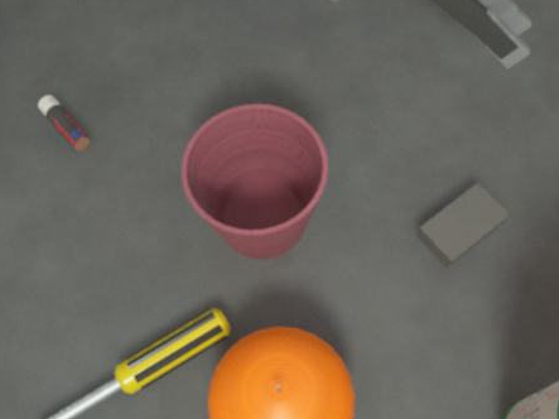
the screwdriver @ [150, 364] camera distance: 42 centimeters
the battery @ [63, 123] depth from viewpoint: 50 centimeters
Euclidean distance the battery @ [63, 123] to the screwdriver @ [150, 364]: 20 centimeters
